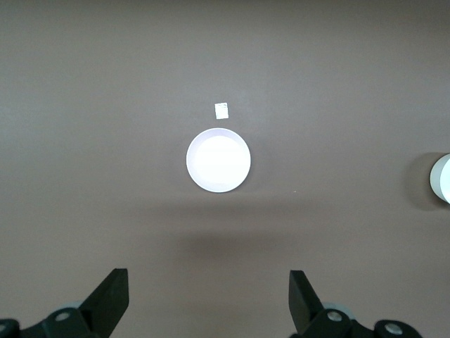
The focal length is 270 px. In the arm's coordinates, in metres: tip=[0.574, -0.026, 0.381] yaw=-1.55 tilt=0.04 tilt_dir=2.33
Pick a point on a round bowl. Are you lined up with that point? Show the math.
Round bowl: at (219, 160)
Spot straight below the gripper: (227, 181)
Gap right in the picture ~ -0.016 m
Gap up in the picture ~ 0.043 m
Picture right, in the arm's axes = (cos(yaw), sin(yaw)) = (cos(-1.55), sin(-1.55)) = (0.021, -1.000)
Picture up, in the arm's axes = (-sin(yaw), cos(yaw)) = (1.000, 0.021)
Move = gap right * picture right + gap up * picture up = -0.016 * (0.021, -1.000) + 0.043 * (1.000, 0.021) = (0.043, 0.017) m
New position = tip + move = (0.574, -0.026) + (0.043, 0.017) = (0.617, -0.009) m
Distance to move = sqrt(0.043**2 + 0.017**2) = 0.046 m
Lined up (within 0.02 m)? 0.046 >= 0.02, so no
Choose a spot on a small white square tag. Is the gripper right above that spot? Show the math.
Small white square tag: at (223, 110)
Spot straight below the gripper: (227, 181)
Gap right in the picture ~ -0.006 m
Gap up in the picture ~ 0.140 m
Picture right, in the arm's axes = (cos(yaw), sin(yaw)) = (cos(-1.55), sin(-1.55)) = (0.021, -1.000)
Picture up, in the arm's axes = (-sin(yaw), cos(yaw)) = (1.000, 0.021)
Move = gap right * picture right + gap up * picture up = -0.006 * (0.021, -1.000) + 0.140 * (1.000, 0.021) = (0.140, 0.009) m
New position = tip + move = (0.574, -0.026) + (0.140, 0.009) = (0.714, -0.017) m
Distance to move = sqrt(0.140**2 + 0.009**2) = 0.140 m
Lined up (within 0.02 m)? 0.140 >= 0.02, so no
